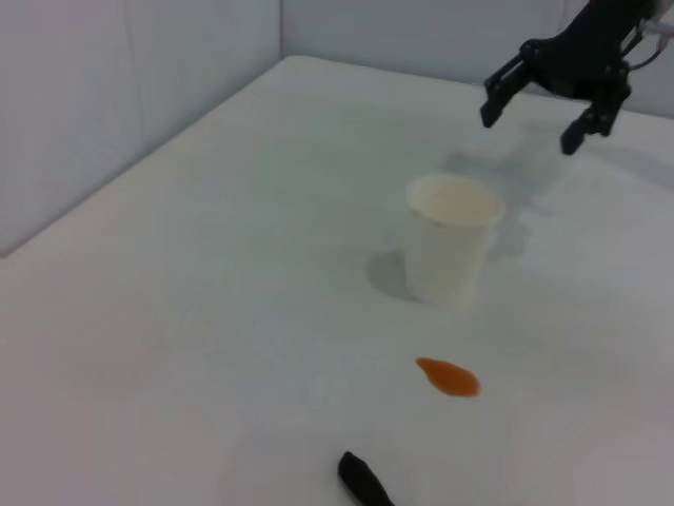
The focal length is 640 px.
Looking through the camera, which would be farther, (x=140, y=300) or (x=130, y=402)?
(x=140, y=300)

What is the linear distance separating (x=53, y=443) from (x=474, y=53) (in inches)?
30.11

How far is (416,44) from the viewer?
0.928 metres

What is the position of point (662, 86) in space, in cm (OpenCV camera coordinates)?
(44.2, -22.5, 86.1)

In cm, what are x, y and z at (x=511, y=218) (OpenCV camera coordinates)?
(17.3, -3.5, 61.4)

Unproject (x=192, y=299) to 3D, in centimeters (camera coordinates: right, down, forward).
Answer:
(-10.1, 3.2, 47.2)

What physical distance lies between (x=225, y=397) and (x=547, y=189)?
430 mm

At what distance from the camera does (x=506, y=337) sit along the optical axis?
0.466 metres

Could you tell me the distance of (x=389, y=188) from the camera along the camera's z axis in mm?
645

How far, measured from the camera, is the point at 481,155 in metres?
0.731

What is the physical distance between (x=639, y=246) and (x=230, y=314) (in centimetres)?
37.9

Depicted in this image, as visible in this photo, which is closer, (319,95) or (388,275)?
(388,275)

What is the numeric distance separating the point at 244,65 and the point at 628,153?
49.5 centimetres

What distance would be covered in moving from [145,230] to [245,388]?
8.01 inches

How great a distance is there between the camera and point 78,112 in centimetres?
54.7

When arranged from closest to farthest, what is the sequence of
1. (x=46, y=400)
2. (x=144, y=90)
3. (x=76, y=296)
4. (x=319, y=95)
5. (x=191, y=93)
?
1. (x=46, y=400)
2. (x=76, y=296)
3. (x=144, y=90)
4. (x=191, y=93)
5. (x=319, y=95)

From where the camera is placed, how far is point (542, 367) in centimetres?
44.3

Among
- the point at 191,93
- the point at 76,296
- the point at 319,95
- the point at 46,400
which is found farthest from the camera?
the point at 319,95

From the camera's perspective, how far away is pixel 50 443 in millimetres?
358

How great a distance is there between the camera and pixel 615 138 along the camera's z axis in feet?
2.637

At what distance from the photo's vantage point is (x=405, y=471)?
1.189 feet

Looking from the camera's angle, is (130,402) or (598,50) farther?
(598,50)

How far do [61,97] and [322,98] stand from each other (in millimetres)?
386
